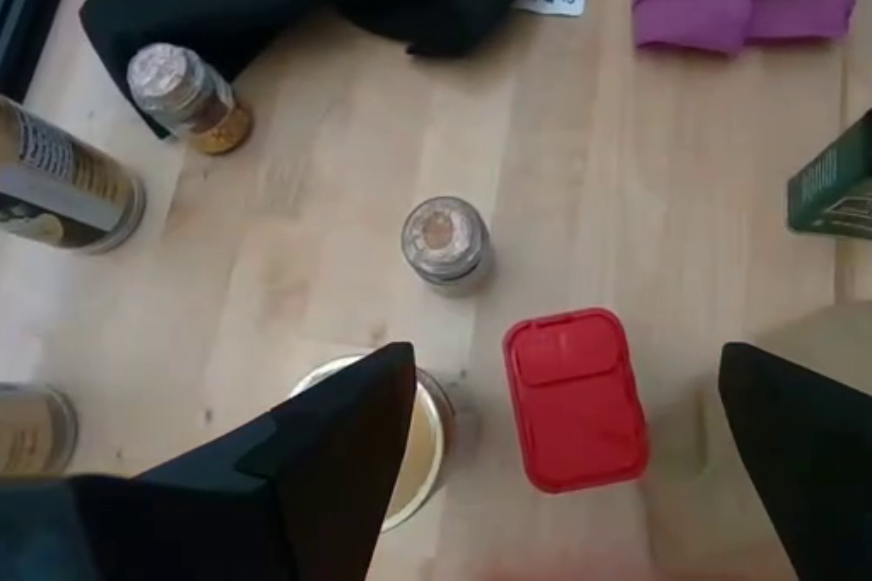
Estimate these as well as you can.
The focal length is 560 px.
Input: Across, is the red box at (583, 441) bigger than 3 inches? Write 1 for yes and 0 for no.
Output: 0
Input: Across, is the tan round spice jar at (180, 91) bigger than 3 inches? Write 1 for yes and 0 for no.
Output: 0
